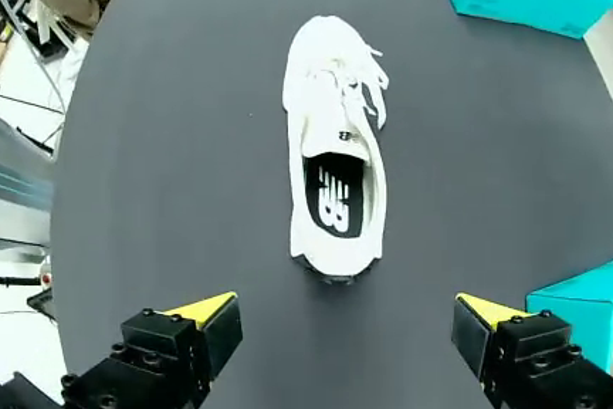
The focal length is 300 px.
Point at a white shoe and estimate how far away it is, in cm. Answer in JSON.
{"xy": [337, 173], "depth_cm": 28.5}
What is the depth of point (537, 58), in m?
0.386
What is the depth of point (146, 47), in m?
0.349
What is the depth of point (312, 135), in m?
0.232
